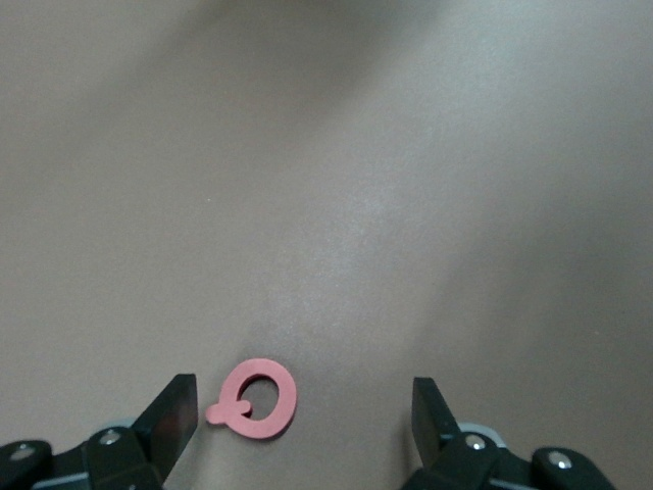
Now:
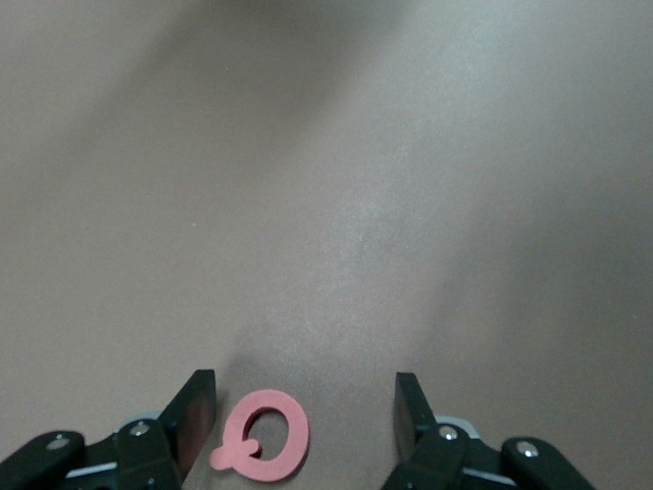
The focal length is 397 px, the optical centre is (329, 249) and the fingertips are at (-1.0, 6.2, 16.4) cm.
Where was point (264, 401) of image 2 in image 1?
[259, 368]
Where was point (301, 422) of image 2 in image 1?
[290, 390]
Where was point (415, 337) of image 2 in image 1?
[401, 328]
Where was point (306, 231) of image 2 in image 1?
[313, 219]
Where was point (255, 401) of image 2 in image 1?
[251, 368]
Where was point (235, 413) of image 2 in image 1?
[232, 376]
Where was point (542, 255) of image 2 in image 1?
[523, 268]
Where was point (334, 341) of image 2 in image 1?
[327, 323]
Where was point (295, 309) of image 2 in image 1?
[295, 290]
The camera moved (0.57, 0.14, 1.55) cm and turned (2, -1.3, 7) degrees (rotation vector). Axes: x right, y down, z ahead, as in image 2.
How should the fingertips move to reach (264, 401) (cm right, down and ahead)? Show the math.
Match in image 1: (259, 368)
Lens distortion: small
Without the rotation = (259, 368) rotated by (-2, 1.3, -7) degrees = (283, 390)
Disparity in x = 283 − 264 = 19 px
Pixels from centre = 283 − 329 = -46 px
Depth = (focal length × move right − pixels from centre × move ahead) / disparity = (397 × 0.57 − (-46) × 1.55) / 19 = (226.29 − (-71.3)) / 19 = 297.59 / 19 = 15.7 cm
Right of the camera = (x − centre x) × depth / focal length = (264 − 329) × 15.7 / 397 = -2.6 cm
Down from the camera = (y − centre y) × depth / focal length = (401 − 249) × 15.7 / 397 = 6.0 cm
Offset = (right, down, depth) − fingertips = (-2.6, 6.0, 15.7) − (-1.0, 6.2, 16.4) = (-1.6, -0.2, -0.7) cm
Would the fingertips close on that exact spot? yes
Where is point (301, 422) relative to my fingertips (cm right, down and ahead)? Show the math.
Match in image 1: (290, 390)
Lens distortion: small
Without the rotation = (290, 390) rotated by (-2, 1.3, -7) degrees = (317, 409)
Disparity in x = 317 − 301 = 16 px
Pixels from centre = 317 − 329 = -12 px
Depth = (focal length × move right − pixels from centre × move ahead) / disparity = (397 × 0.57 − (-12) × 1.55) / 16 = (226.29 − (-18.6)) / 16 = 244.89 / 16 = 15.3 cm
Right of the camera = (x − centre x) × depth / focal length = (301 − 329) × 15.3 / 397 = -1.1 cm
Down from the camera = (y − centre y) × depth / focal length = (422 − 249) × 15.3 / 397 = 6.7 cm
Offset = (right, down, depth) − fingertips = (-1.1, 6.7, 15.3) − (-1.0, 6.2, 16.4) = (-0.1, 0.5, -1.1) cm
Would the fingertips close on that exact spot? yes
